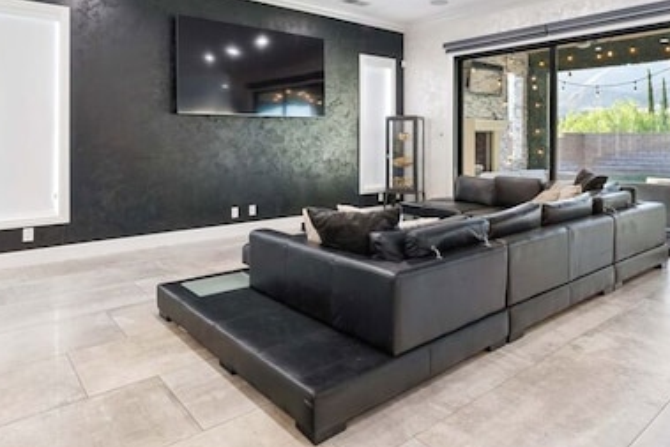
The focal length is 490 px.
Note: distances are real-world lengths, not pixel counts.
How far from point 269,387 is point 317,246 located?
796mm

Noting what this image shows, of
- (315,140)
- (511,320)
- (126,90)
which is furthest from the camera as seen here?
(315,140)

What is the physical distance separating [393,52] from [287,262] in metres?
5.51

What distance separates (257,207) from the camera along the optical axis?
640 centimetres

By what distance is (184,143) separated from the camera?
5.78m

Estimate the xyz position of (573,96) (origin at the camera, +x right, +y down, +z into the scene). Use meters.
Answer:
(2.92, -1.55, 5.50)

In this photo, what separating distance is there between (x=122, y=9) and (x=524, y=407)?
5.25 metres

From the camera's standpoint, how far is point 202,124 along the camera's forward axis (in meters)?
5.86

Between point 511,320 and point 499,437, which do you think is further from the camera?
point 511,320

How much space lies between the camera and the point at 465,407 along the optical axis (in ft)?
7.52

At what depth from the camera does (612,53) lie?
5.09 m

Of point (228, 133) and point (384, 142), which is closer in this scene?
point (228, 133)

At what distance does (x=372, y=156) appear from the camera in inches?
293

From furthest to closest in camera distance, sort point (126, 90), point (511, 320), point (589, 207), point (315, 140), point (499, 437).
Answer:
point (315, 140), point (126, 90), point (589, 207), point (511, 320), point (499, 437)

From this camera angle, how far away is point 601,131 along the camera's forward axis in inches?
209

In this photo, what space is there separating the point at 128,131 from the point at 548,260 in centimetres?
443

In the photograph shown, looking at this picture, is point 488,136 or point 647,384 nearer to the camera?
point 647,384

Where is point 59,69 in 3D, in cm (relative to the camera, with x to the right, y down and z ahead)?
(-262, -151, 501)

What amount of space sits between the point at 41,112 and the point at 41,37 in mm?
706

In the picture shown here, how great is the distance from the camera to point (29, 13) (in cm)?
480

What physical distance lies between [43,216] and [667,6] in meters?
6.49

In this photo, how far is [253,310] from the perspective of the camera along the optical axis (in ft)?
9.65

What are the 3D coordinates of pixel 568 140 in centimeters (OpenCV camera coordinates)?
(290, -103, 563)
